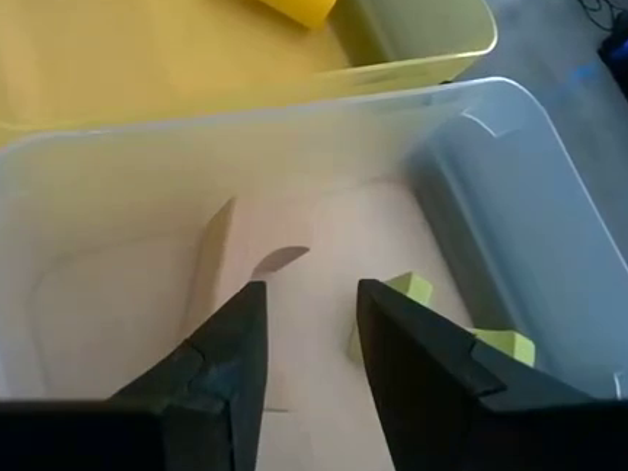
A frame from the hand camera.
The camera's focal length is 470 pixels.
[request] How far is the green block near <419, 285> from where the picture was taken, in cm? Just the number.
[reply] 17.6
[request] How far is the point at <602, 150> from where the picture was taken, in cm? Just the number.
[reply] 210.0
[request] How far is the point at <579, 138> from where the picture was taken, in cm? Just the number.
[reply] 203.8
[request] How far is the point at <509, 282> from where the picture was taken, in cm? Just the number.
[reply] 20.7
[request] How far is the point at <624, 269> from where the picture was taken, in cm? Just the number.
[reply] 17.3
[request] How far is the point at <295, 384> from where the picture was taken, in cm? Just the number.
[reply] 17.0
